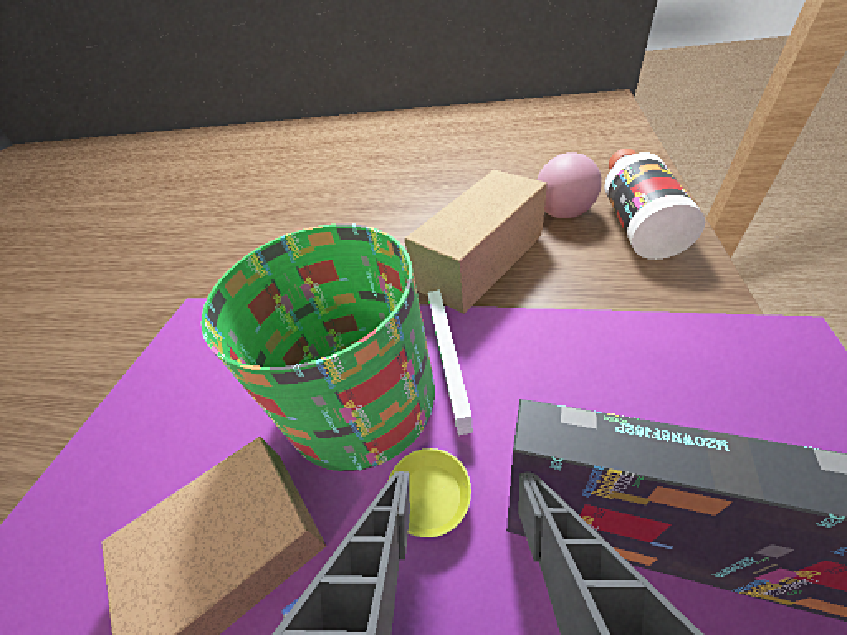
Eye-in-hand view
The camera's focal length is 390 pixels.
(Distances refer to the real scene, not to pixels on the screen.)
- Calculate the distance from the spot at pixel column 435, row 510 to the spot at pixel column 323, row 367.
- 12 centimeters
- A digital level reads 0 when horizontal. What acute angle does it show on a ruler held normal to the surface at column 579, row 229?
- 90°
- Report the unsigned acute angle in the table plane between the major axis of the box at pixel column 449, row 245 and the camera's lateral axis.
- 49°
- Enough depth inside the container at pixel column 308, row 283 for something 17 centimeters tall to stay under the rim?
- No
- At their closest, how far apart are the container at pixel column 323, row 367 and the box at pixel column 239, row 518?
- 1 centimeter
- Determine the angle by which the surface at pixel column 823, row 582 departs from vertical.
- 0°
